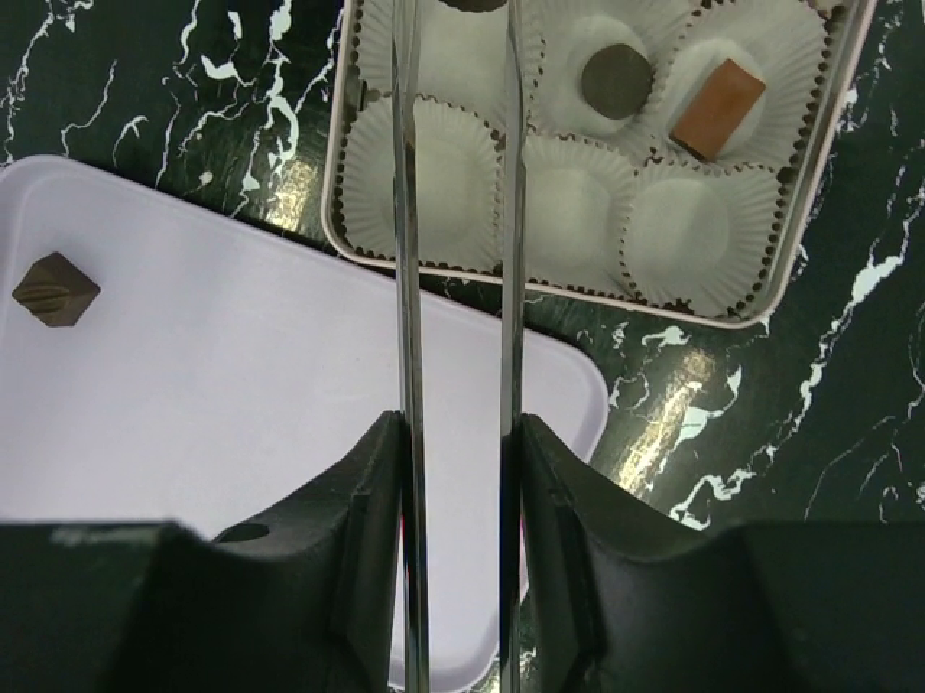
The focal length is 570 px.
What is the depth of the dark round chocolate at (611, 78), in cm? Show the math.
Actual size ≈ 2.9 cm
Endpoints: (587, 62), (645, 100)
Size in the image = √((645 - 587)² + (100 - 62)²) = 69 px
Depth = focal length × actual size / size in the image = 570 × 2.9 / 69 = 24.0 cm
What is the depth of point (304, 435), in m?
0.293
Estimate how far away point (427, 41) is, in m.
0.238
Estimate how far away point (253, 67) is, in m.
0.252
